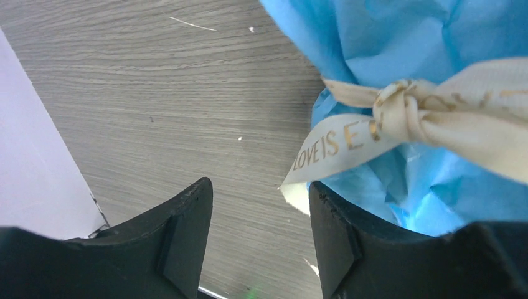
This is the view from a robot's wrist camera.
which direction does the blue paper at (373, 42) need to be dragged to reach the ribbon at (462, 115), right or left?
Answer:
right
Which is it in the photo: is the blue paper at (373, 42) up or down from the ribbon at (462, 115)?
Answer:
up
